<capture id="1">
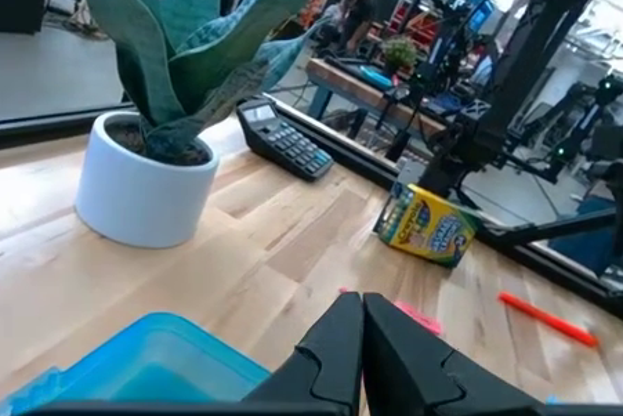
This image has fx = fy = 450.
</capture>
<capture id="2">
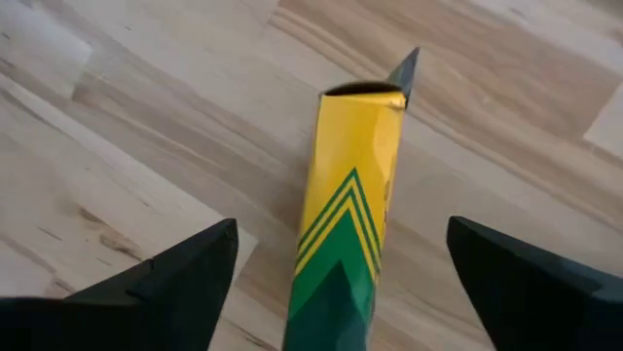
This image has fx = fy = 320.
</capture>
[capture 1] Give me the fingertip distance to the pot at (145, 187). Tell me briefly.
From the fingertips, the distance to the pot at (145, 187) comes to 26.8cm.
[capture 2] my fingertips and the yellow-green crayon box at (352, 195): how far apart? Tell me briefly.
The gap from the gripper tips to the yellow-green crayon box at (352, 195) is around 2.5cm.
